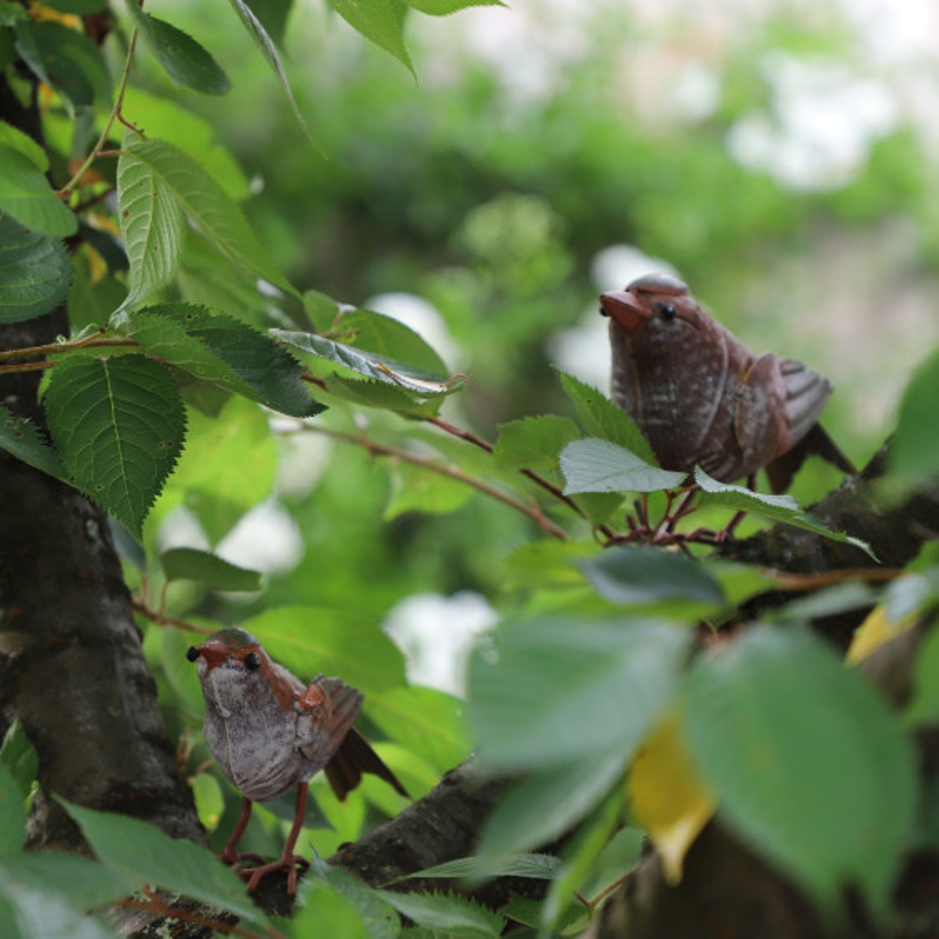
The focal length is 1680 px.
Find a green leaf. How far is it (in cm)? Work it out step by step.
Position in the image: (804, 763)
Edge pixels: (728, 649), (888, 899)
Apparent span = √((888 - 728)² + (899 - 649)²) = 297 px
Physical span ≈ 10.0 cm
Distance from the camera = focal length × physical span / apparent span = 1680 × 10.0 / 297 = 56.6 cm
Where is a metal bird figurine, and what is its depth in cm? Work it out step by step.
Position in the image: (277, 736)
Edge pixels: (234, 629), (294, 893)
Apparent span = √((294 - 234)² + (893 - 629)²) = 271 px
Physical span ≈ 14.6 cm
Distance from the camera = focal length × physical span / apparent span = 1680 × 14.6 / 271 = 90.5 cm
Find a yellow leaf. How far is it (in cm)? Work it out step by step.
Position in the image: (669, 796)
Edge pixels: (661, 723), (677, 881)
Apparent span = √((677 - 661)² + (881 - 723)²) = 159 px
Physical span ≈ 6.2 cm
Distance from the camera = focal length × physical span / apparent span = 1680 × 6.2 / 159 = 65.5 cm
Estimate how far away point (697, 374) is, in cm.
93.4
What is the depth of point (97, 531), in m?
1.018
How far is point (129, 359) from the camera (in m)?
0.852
